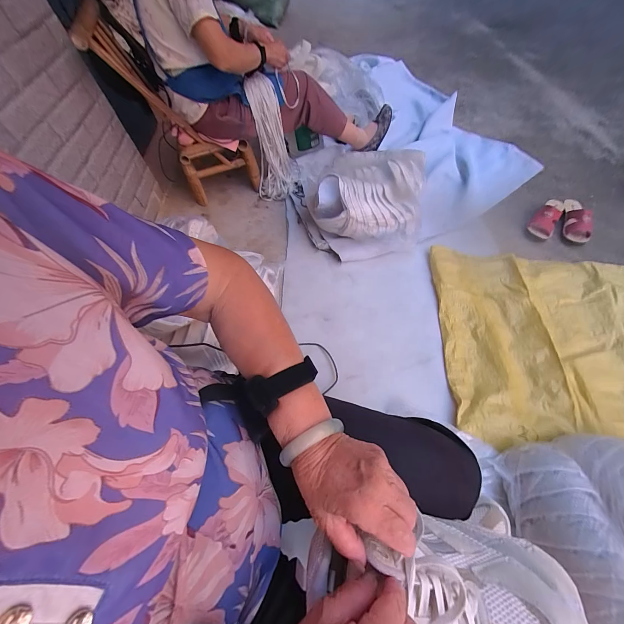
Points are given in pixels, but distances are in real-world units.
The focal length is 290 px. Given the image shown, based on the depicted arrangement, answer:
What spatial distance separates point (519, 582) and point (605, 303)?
103.6 centimetres

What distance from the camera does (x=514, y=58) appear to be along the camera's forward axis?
6.319 feet

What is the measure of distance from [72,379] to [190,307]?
120mm

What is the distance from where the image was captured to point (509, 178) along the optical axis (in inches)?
50.33

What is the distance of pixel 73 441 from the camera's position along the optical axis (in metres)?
0.162

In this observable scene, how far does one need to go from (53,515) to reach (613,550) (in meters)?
0.783

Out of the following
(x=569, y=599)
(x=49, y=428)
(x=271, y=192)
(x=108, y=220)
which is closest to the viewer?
(x=49, y=428)

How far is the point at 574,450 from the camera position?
64.2 centimetres

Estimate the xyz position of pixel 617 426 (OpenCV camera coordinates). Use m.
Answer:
(0.770, 0.288, 0.737)

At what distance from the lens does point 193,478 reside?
22.0 cm

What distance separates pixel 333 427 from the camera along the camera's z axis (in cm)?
26.8

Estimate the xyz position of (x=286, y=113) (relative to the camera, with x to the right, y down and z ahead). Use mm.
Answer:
(-100, -791, 1164)

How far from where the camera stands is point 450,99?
4.712 ft

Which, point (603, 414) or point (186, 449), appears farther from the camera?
point (603, 414)

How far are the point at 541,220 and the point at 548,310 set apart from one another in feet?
1.287

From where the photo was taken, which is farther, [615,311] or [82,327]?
[615,311]

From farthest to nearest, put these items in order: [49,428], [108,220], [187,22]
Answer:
[187,22], [108,220], [49,428]

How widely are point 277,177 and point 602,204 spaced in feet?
4.421

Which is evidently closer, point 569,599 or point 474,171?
point 569,599

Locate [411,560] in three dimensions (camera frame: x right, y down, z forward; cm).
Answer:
(8.5, 21.2, 25.0)

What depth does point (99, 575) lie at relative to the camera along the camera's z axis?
0.162 m

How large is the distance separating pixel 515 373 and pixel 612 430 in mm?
243

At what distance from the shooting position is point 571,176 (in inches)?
49.82
